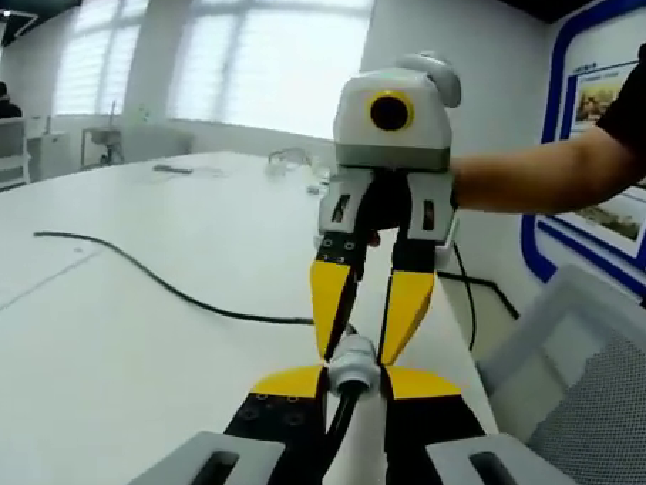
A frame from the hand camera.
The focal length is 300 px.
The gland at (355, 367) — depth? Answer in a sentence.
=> The distance between the lens and the gland at (355, 367) is 0.113 meters.
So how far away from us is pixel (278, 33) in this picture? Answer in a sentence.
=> The range from the camera to pixel (278, 33) is 2.149 meters.
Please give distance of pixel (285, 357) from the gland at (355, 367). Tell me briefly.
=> Straight-line distance, pixel (285, 357) to the gland at (355, 367): 0.205 meters.
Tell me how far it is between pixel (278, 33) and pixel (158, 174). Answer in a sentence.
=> The real-world distance between pixel (278, 33) and pixel (158, 174) is approximately 1.948 meters.
